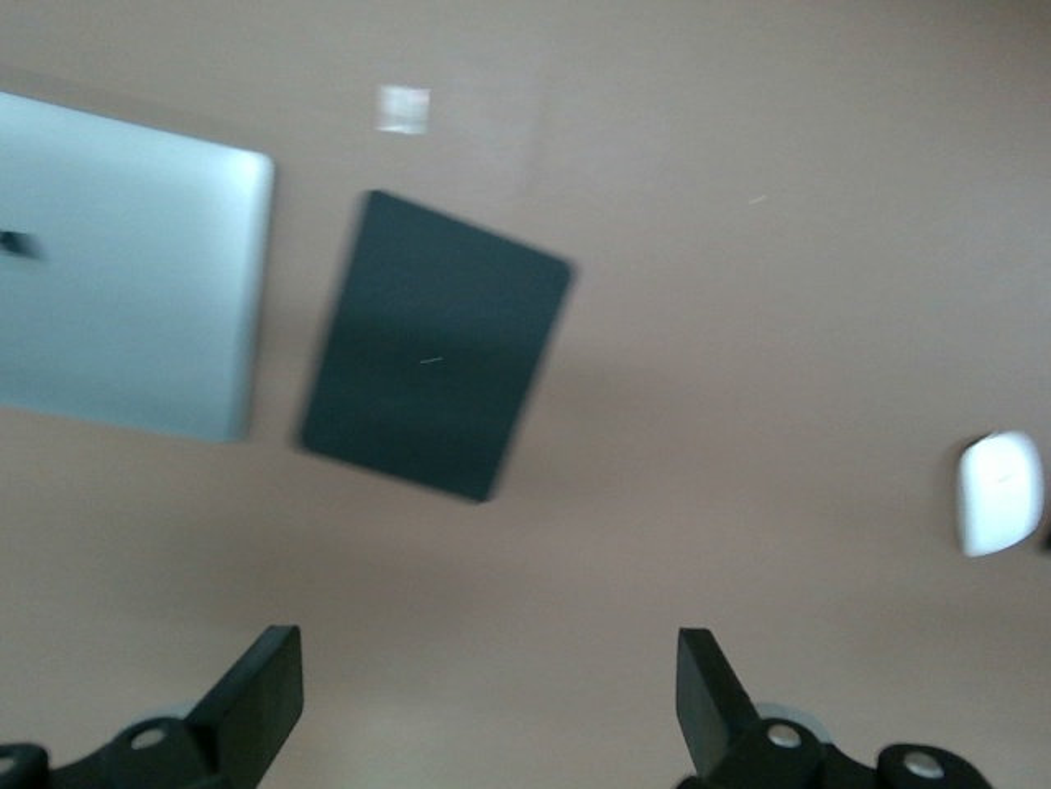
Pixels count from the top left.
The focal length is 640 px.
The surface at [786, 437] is 0.0 centimetres above the table.
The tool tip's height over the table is 34.2 centimetres.
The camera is 48.3 centimetres above the table.
